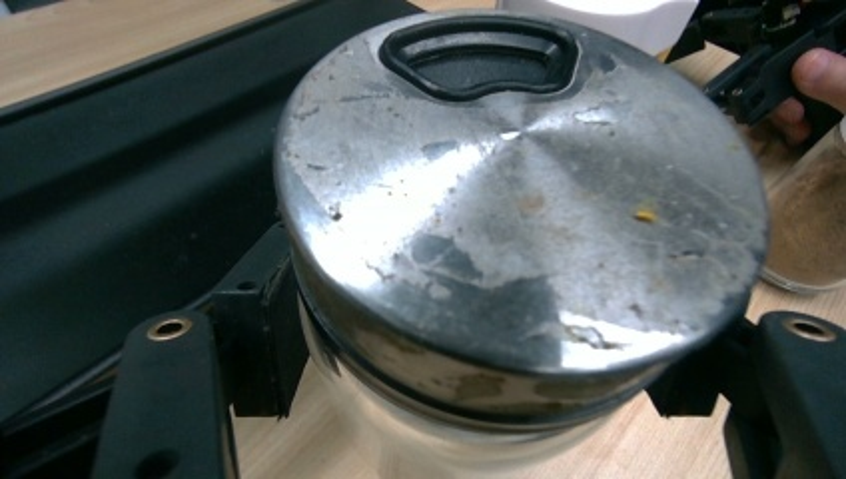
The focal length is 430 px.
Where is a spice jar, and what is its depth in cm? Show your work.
Location: (807, 258)
Edge pixels: (804, 156), (804, 292)
Size in the image = 292 − 156 = 136 px
Real size ≈ 7.2 cm
Depth = focal length × real size / size in the image = 430 × 7.2 / 136 = 22.8 cm
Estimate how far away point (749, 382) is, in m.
0.07
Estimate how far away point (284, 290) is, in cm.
8.2
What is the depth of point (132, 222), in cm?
22.0
